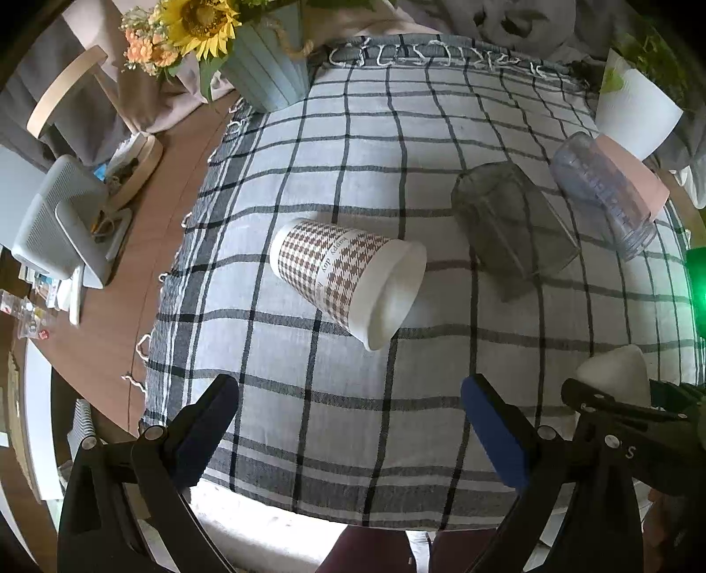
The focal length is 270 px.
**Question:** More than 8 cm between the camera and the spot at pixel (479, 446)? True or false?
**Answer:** True.

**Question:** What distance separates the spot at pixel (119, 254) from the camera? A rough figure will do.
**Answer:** Approximately 30 cm.

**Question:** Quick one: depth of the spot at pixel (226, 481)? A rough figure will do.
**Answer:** That's 18 cm.

